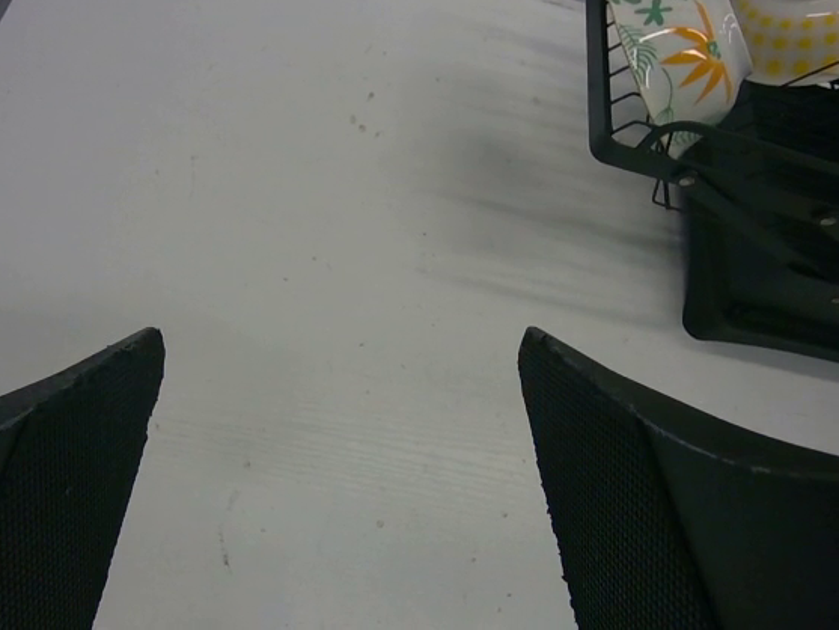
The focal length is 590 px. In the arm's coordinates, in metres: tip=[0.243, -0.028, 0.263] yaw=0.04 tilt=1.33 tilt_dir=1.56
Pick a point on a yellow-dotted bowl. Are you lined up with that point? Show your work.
Yellow-dotted bowl: at (787, 3)
Going straight down, the gripper lands at: (269, 495)
Offset right in the image: about 0.319 m
Offset up in the image: about 0.301 m
Image right, in the arm's axes = (cos(yaw), sin(yaw)) = (cos(0.04), sin(0.04)) = (0.999, 0.040)
Image up, in the arm's axes = (-sin(yaw), cos(yaw)) = (-0.040, 0.999)
Move = offset right * image right + offset up * image up = 0.319 * (0.999, 0.040) + 0.301 * (-0.040, 0.999) = (0.307, 0.313) m
New position = tip + move = (0.243, -0.028) + (0.307, 0.313) = (0.550, 0.285) m
Length of the move = sqrt(0.307^2 + 0.313^2) = 0.438 m
Lined up (within 0.02 m)? 0.438 >= 0.02, so no
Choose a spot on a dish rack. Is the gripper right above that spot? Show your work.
Dish rack: at (753, 186)
Going straight down, the gripper lands at: (269, 495)
Offset right in the image: about 0.250 m
Offset up in the image: about 0.148 m
Image right, in the arm's axes = (cos(yaw), sin(yaw)) = (cos(0.04), sin(0.04)) = (0.999, 0.040)
Image up, in the arm's axes = (-sin(yaw), cos(yaw)) = (-0.040, 0.999)
Move = offset right * image right + offset up * image up = 0.250 * (0.999, 0.040) + 0.148 * (-0.040, 0.999) = (0.244, 0.158) m
New position = tip + move = (0.243, -0.028) + (0.244, 0.158) = (0.487, 0.130) m
Length of the move = sqrt(0.244^2 + 0.158^2) = 0.291 m
Lined up (within 0.02 m)? 0.291 >= 0.02, so no
